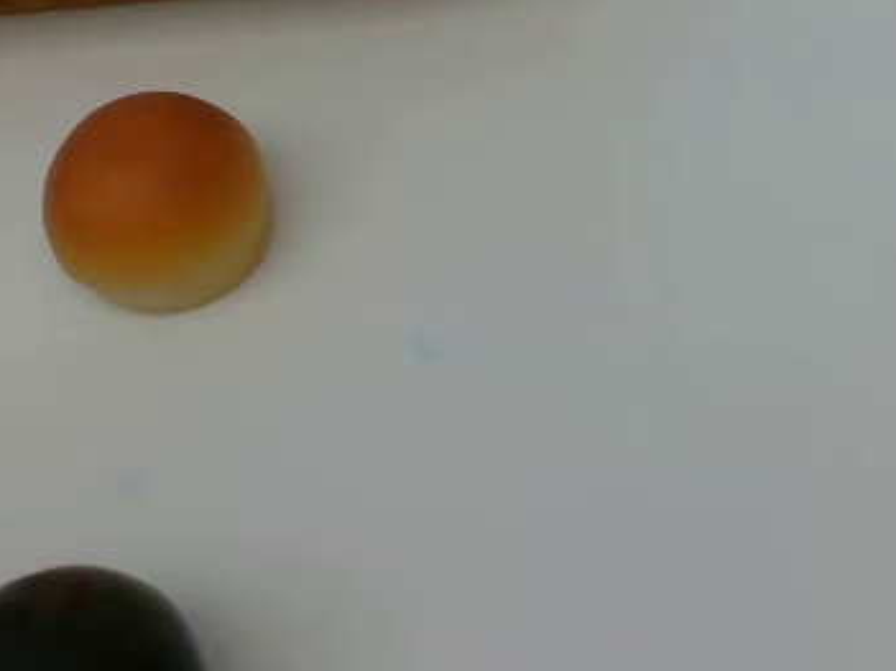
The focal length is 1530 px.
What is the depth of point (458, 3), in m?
0.534
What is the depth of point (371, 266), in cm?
46.4
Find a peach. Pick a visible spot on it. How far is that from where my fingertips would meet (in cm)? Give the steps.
Where the fingertips would meet: pixel (539, 504), depth ≈ 12.0 cm
Peach: pixel (156, 202), depth ≈ 43.6 cm
Forward = object depth - fingertip depth = 43.6 - 12.0 = 31.6 cm
Right of the fingertips ≈ -9.6 cm
Down from the fingertips ≈ -0.4 cm
Distance = sqrt(forward^2 + right^2 + down^2) = sqrt(31.6^2 + (-9.6)^2 + (-0.4)^2) = 33.0 cm
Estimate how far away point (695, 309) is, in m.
0.437
